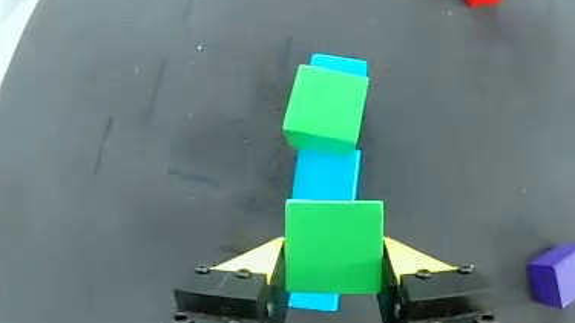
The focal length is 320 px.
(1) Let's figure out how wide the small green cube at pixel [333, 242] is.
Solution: 3.2 cm
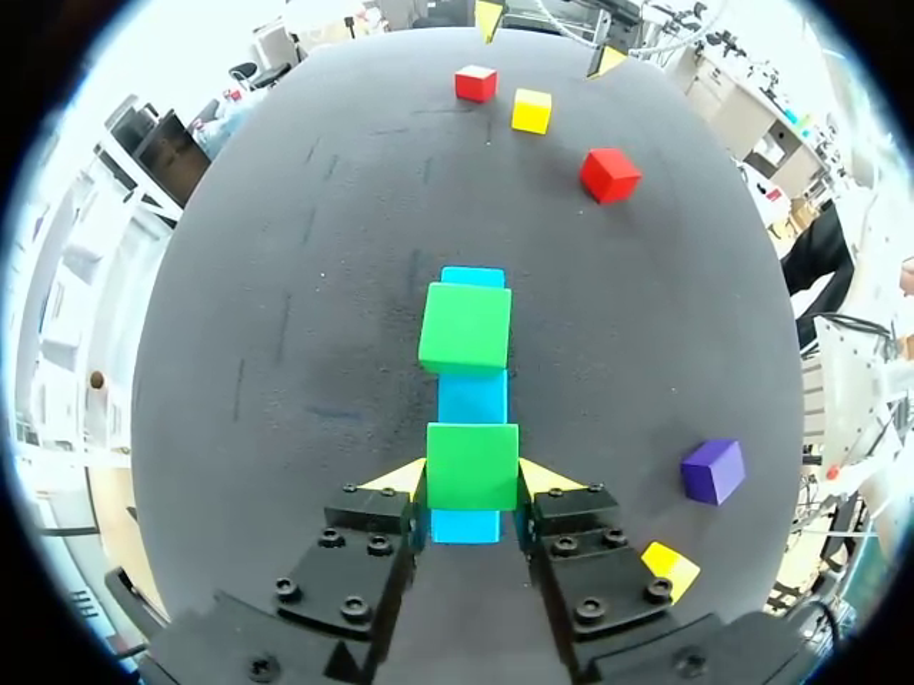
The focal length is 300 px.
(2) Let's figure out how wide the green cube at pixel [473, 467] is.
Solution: 3.3 cm
